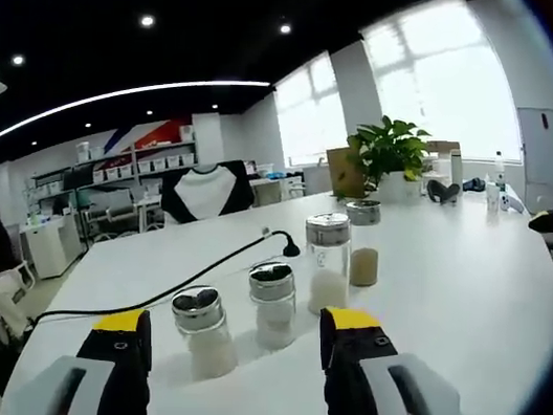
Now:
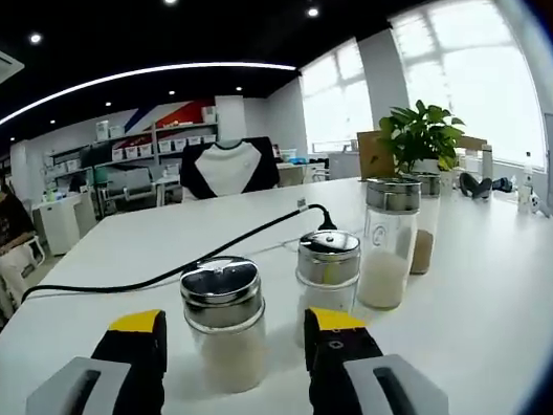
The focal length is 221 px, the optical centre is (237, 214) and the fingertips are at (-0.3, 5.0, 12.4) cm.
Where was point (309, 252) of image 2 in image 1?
[255, 280]
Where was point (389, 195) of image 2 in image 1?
[322, 233]
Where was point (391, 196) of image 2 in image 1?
[323, 234]
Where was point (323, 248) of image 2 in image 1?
[265, 277]
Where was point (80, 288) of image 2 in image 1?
[85, 312]
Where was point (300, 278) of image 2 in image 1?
[253, 298]
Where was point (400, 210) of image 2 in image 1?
[332, 243]
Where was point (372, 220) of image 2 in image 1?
[315, 248]
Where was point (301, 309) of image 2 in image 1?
[258, 319]
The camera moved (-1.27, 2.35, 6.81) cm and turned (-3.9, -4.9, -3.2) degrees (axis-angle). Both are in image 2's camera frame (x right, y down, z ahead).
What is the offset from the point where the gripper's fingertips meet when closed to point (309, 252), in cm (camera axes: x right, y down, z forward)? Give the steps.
Same point in image 1: (255, 280)
Lens distortion: too large to triangulate
Depth by eye ~ 13.1 cm
Right of the camera ~ 4.5 cm
Down from the camera ~ 2.3 cm
Offset = (right, down, depth) - fingertips = (4.5, 2.3, 13.1) - (-0.3, 5.0, 12.4) = (4.8, -2.7, 0.7) cm
Would closing now pinch that exact spot? no
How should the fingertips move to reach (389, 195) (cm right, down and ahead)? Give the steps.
Same point in image 1: (322, 233)
Lens distortion: too large to triangulate
Depth by eye ~ 14.7 cm
Right of the camera ~ 12.2 cm
Down from the camera ~ -1.5 cm
Offset = (right, down, depth) - fingertips = (12.2, -1.5, 14.7) - (-0.3, 5.0, 12.4) = (12.5, -6.5, 2.3) cm
Would closing now pinch that exact spot? no
